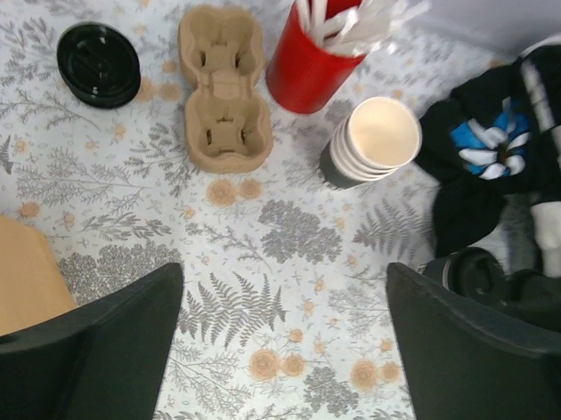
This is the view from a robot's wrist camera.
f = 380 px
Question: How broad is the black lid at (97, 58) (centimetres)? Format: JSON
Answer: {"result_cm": 8.9}

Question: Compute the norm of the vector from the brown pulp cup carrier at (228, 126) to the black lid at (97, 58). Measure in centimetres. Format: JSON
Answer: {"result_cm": 17.5}

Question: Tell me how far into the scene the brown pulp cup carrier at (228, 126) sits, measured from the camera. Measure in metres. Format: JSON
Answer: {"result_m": 0.513}

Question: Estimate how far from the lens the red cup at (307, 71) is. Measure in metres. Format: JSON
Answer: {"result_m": 0.485}

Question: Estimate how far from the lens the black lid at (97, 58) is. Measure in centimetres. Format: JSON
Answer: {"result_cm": 46.1}

